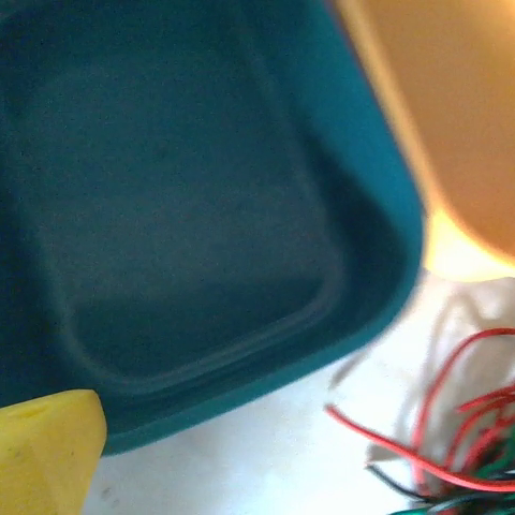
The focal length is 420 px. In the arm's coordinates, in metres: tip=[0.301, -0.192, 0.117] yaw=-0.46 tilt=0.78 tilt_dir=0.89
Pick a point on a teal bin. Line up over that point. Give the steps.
Teal bin: at (187, 193)
Where the gripper would land: (265, 402)
Error right in the image ≈ -0.042 m
Error up in the image ≈ 0.098 m
Image right, in the arm's axes = (cos(yaw), sin(yaw)) = (cos(-0.46), sin(-0.46)) = (0.896, -0.444)
Image up, in the arm's axes = (-sin(yaw), cos(yaw)) = (0.444, 0.896)
Move = error right × image right + error up × image up = -0.042 × (0.896, -0.444) + 0.098 × (0.444, 0.896) = (0.006, 0.106) m
Target = tip + move = (0.301, -0.192) + (0.006, 0.106) = (0.307, -0.086) m
Length of the move = √(0.006² + 0.106²) = 0.106 m
Lined up already (within 0.02 m)? 0.106 ≥ 0.02, so no
